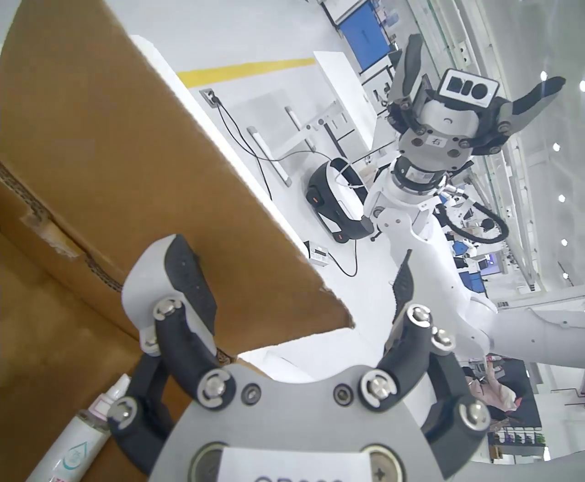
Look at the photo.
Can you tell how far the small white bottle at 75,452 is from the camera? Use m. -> 0.16
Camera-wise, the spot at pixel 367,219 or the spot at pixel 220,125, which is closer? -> spot at pixel 220,125
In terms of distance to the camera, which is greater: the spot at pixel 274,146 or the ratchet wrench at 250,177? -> no ratchet wrench visible
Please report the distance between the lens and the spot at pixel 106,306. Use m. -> 0.21
